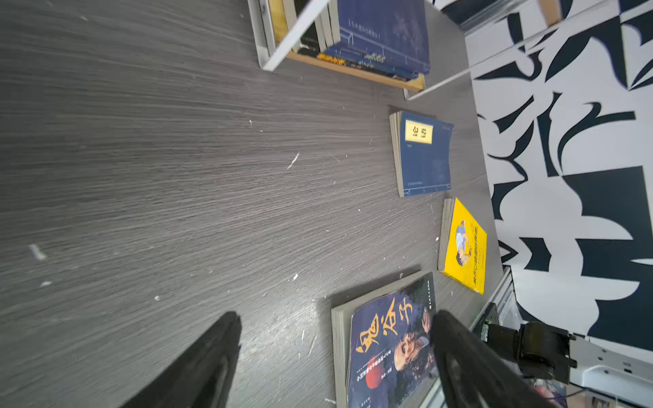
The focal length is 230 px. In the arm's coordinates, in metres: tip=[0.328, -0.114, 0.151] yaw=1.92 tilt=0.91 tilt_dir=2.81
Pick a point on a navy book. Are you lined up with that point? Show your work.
Navy book: at (391, 353)
Going straight down, the gripper lands at: (231, 283)
Gap right in the picture ≈ 0.208 m
Gap up in the picture ≈ -0.103 m
Picture right, in the arm's axes = (cos(yaw), sin(yaw)) = (cos(1.92), sin(1.92)) = (-0.342, 0.940)
Picture up, in the arm's axes = (-sin(yaw), cos(yaw)) = (-0.940, -0.342)
Move = gap right × picture right + gap up × picture up = 0.208 × (-0.342, 0.940) + (-0.103) × (-0.940, -0.342) = (0.026, 0.231) m
New position = tip + move = (0.328, -0.114) + (0.026, 0.231) = (0.354, 0.117) m
Length of the move = √(0.026² + 0.231²) = 0.232 m
Lined up (within 0.02 m)? 0.232 ≥ 0.02, so no
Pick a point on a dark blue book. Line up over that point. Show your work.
Dark blue book: at (420, 135)
Going straight down, the gripper lands at: (231, 283)
Gap right in the picture ≈ 0.302 m
Gap up in the picture ≈ 0.210 m
Picture right, in the arm's axes = (cos(yaw), sin(yaw)) = (cos(1.92), sin(1.92)) = (-0.342, 0.940)
Picture up, in the arm's axes = (-sin(yaw), cos(yaw)) = (-0.940, -0.342)
Move = gap right × picture right + gap up × picture up = 0.302 × (-0.342, 0.940) + 0.210 × (-0.940, -0.342) = (-0.301, 0.212) m
New position = tip + move = (0.328, -0.114) + (-0.301, 0.212) = (0.027, 0.098) m
Length of the move = √((-0.301)² + 0.212²) = 0.368 m
Lined up before the move (within 0.02 m)? 0.368 ≥ 0.02, so no
